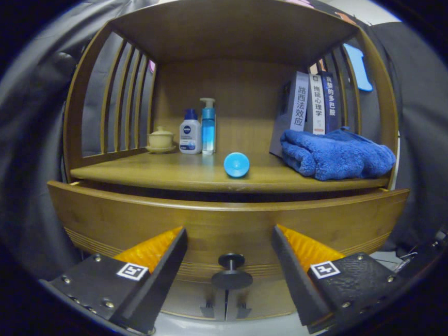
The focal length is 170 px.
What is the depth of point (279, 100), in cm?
48.9
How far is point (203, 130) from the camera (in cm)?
45.4
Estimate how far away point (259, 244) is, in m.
0.14
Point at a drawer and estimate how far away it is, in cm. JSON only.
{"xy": [228, 221], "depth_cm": 14.1}
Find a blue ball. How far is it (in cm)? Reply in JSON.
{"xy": [237, 164], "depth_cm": 20.6}
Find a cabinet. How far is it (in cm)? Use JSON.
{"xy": [228, 128], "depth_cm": 52.7}
